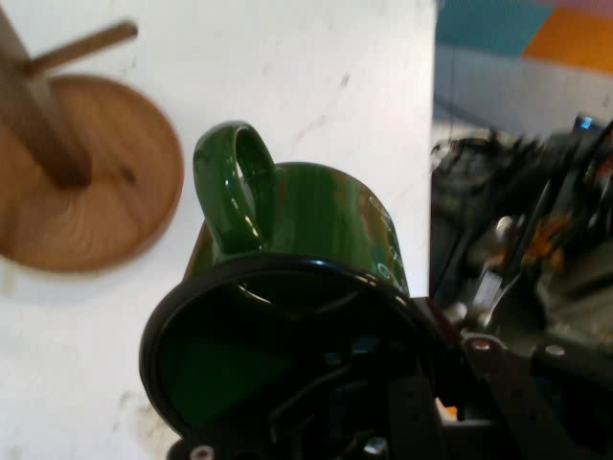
Please verify whether the lens is less than 20 cm from the surface at x=205, y=16. No.
How much more remote from the camera is the surface at x=523, y=103 than the surface at x=156, y=251 (cm)? Round it. Tell me briefly. Estimated 69 cm.
Pick the nearer of the surface at x=264, y=63 and the surface at x=47, y=103. Answer in a sentence. The surface at x=47, y=103 sits closer.
Let me know the depth of the surface at x=172, y=42. Measure in cm. Round it. Answer in a sentence. It's 45 cm away.
I'd like the distance from the camera to the surface at x=273, y=36. Measure in cm. Round it. Tell me briefly. Approximately 46 cm.
What's the 3D distance the surface at x=523, y=103 to the surface at x=47, y=103 (cm)? Round it. Answer in a sentence. The distance is about 95 cm.
